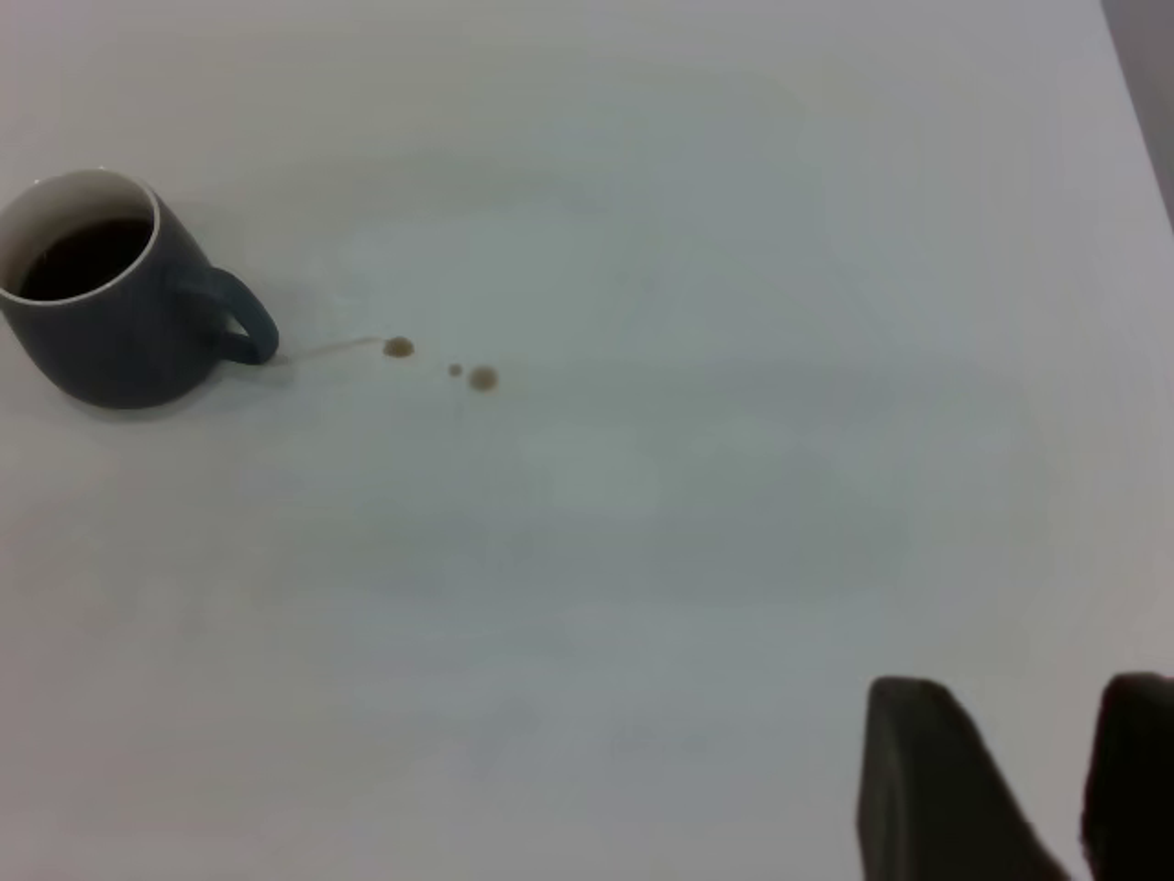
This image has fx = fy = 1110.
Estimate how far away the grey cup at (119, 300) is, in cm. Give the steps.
Actual size ~ 9.8 cm
Edges: (44, 374), (189, 234)
Size in the image = sqrt((189 - 44)**2 + (374 - 234)**2) = 202 px
Distance from the camera = focal length * actual size / size in the image = 1110 * 9.8 / 202 = 53.9 cm
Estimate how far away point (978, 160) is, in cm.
63.6
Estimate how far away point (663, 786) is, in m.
0.464
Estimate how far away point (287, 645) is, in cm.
49.8
